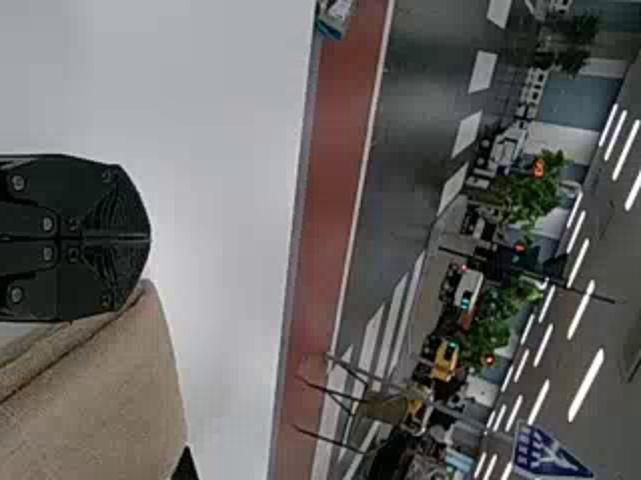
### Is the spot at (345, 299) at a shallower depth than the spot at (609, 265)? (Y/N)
Y

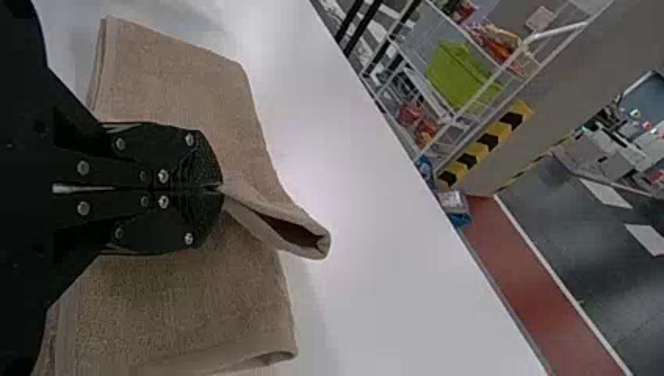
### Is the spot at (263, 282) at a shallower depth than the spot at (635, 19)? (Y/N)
Y

